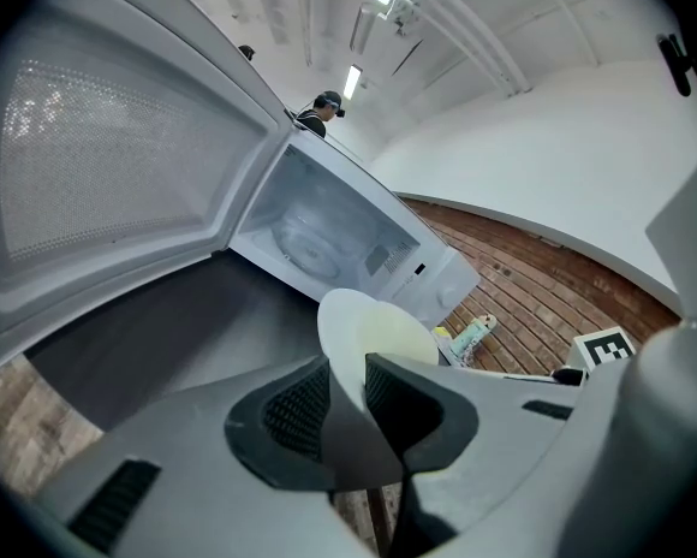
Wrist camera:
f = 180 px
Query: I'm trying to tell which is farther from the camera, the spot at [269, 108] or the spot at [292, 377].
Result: The spot at [269, 108]
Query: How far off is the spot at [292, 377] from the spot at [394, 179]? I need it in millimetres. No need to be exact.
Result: 2547 mm
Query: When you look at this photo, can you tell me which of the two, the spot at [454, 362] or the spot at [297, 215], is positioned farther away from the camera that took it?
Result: The spot at [454, 362]
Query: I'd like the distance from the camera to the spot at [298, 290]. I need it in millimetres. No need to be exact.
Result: 329 mm
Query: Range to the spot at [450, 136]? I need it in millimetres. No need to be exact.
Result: 1454 mm
